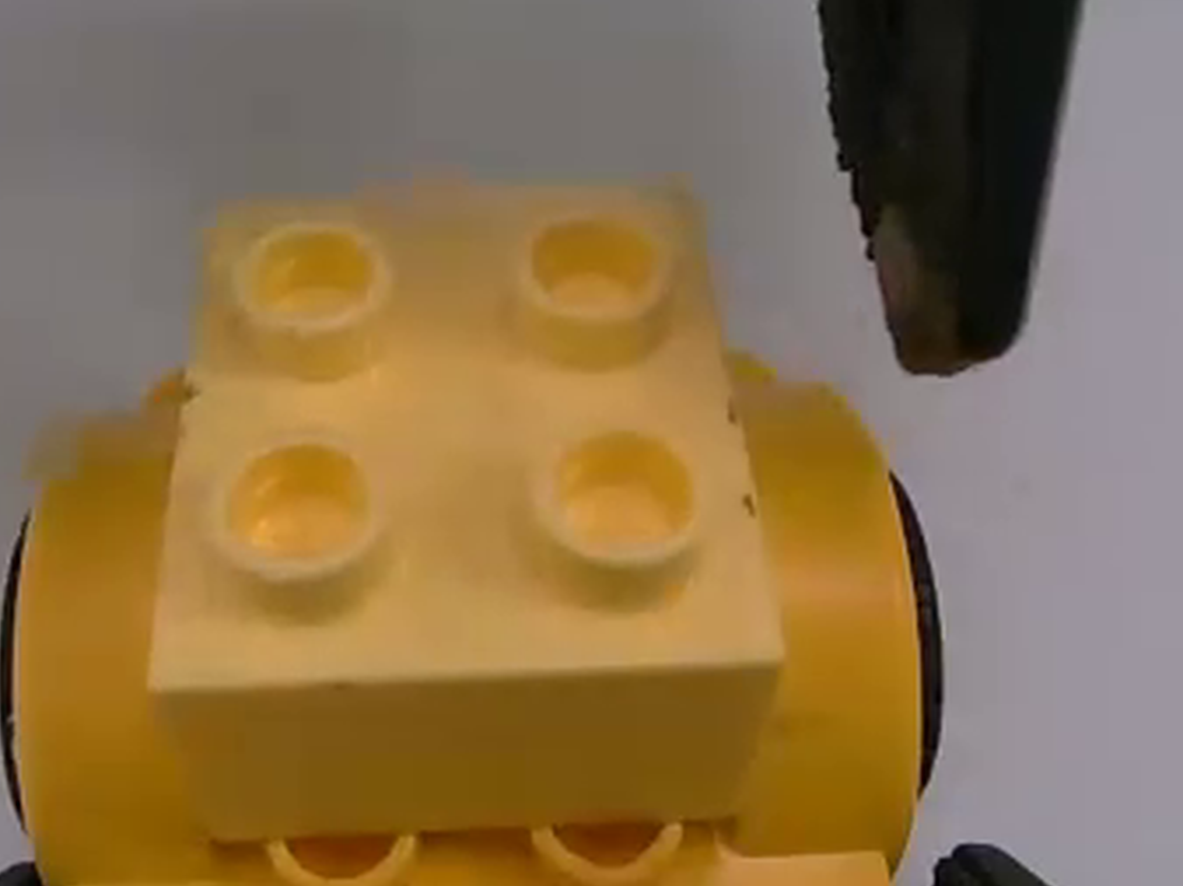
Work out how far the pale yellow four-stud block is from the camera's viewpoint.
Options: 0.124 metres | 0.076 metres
0.076 metres
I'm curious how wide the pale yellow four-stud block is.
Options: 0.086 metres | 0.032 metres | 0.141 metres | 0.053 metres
0.032 metres
